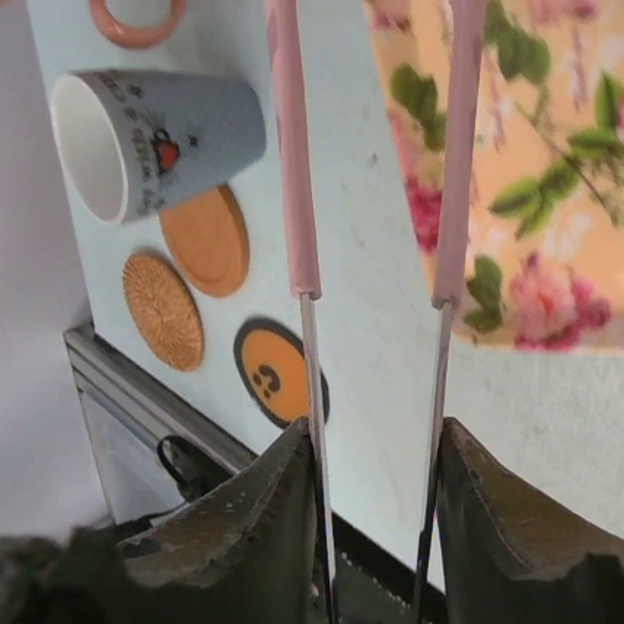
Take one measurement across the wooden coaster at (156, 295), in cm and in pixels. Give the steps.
Real size ≈ 9.8 cm
Edges: (135, 254), (193, 370)
Size in the image = √((193 - 135)² + (370 - 254)²) = 130 px
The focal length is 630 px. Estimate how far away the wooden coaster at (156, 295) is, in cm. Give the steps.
Distance = focal length × real size / size in the image = 630 × 9.8 / 130 = 47.5 cm
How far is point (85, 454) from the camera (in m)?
0.768
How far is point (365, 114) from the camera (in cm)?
28.4
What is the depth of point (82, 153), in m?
0.316
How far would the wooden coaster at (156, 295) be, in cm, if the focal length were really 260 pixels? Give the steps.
Distance = focal length × real size / size in the image = 260 × 9.8 / 130 = 19.6 cm
